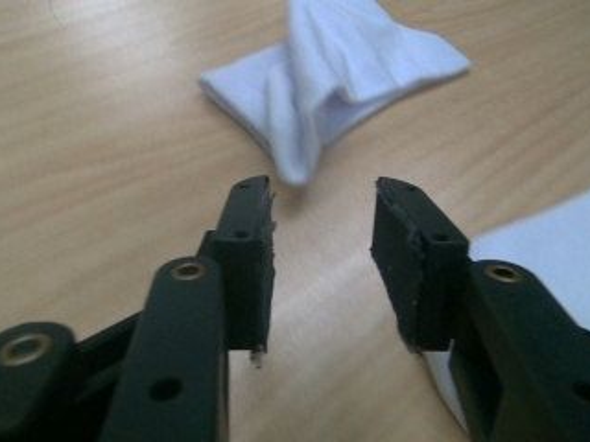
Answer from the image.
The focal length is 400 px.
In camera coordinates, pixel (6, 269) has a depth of 0.154 metres.
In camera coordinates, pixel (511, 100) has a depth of 0.220 metres.
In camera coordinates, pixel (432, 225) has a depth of 0.085 metres.
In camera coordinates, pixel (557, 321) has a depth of 0.063 metres.
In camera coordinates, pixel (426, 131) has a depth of 0.204 metres.
